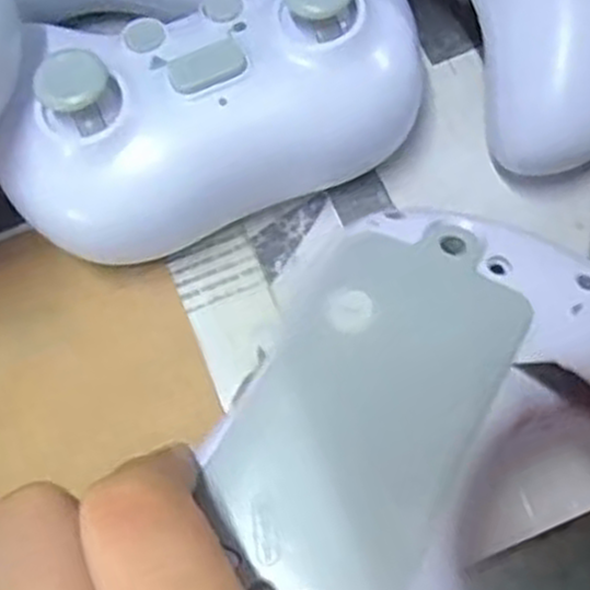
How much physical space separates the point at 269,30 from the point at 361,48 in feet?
0.073

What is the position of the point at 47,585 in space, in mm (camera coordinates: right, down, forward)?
(-38, 44, 133)

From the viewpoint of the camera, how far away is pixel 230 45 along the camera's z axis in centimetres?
21.0

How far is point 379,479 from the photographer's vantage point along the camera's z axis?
15.9 cm

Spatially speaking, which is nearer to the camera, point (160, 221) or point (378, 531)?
point (378, 531)

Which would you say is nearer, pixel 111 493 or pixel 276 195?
pixel 111 493

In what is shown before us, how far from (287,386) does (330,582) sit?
3.7 centimetres

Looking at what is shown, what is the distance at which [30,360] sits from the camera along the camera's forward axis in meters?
0.229

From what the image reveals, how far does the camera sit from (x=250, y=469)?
15.9cm

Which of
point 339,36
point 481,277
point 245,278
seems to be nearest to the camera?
point 481,277

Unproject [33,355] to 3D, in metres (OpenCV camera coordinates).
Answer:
(-0.067, 0.016, 0.229)

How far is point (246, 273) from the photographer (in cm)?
23.3

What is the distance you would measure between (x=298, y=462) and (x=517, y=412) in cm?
4.5

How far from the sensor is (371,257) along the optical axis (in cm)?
17.9

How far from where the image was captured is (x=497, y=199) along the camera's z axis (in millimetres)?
233

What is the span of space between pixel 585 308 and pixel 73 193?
119 mm

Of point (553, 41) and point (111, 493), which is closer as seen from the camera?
point (111, 493)

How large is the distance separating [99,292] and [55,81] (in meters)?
0.060

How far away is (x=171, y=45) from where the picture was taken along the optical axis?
213 mm

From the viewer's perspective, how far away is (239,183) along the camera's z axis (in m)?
0.222

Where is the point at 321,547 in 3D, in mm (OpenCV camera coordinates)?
(5, 44, 152)

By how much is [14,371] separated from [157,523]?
0.360ft

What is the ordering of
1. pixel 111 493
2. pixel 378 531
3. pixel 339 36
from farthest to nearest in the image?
pixel 339 36 > pixel 378 531 > pixel 111 493
